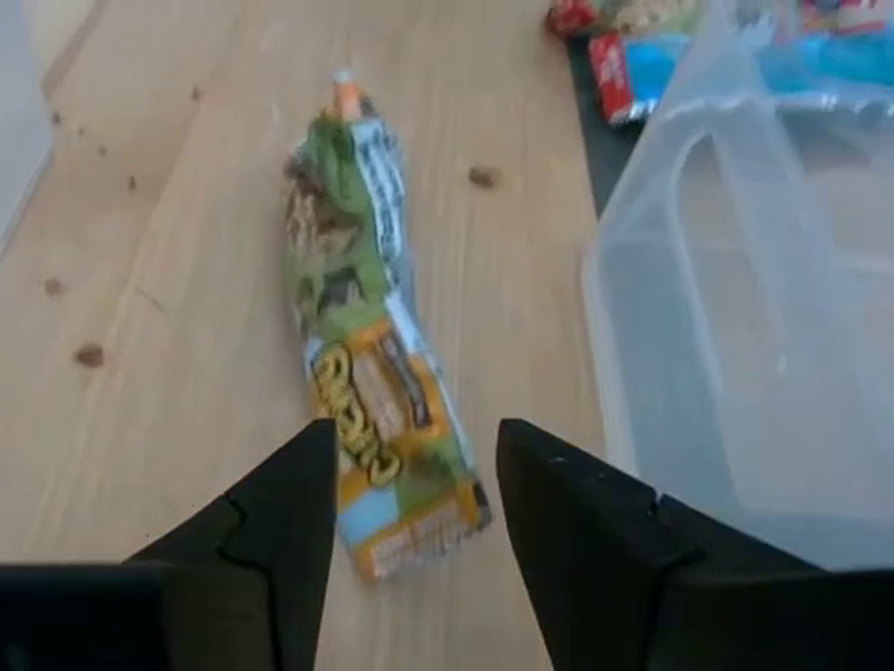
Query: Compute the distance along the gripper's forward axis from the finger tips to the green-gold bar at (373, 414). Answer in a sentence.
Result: Depth-wise, along the approach, the green-gold bar at (373, 414) lies in front of the fingers by 1.8 centimetres.
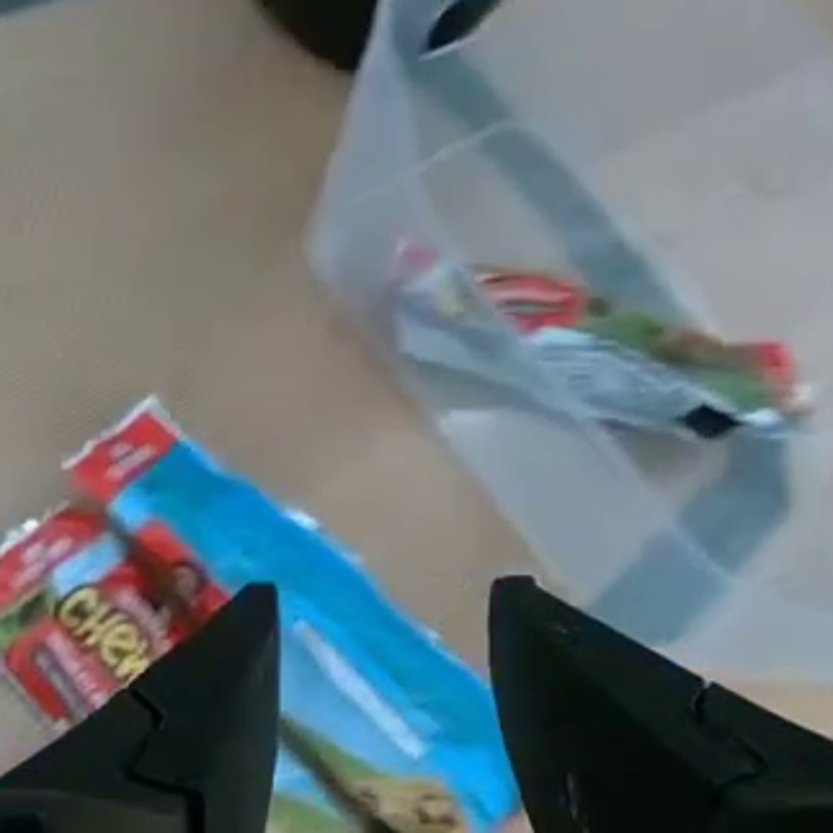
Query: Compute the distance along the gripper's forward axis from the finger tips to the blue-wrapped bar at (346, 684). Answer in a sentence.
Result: Depth-wise, along the approach, the blue-wrapped bar at (346, 684) lies in front of the fingers by 6.4 centimetres.
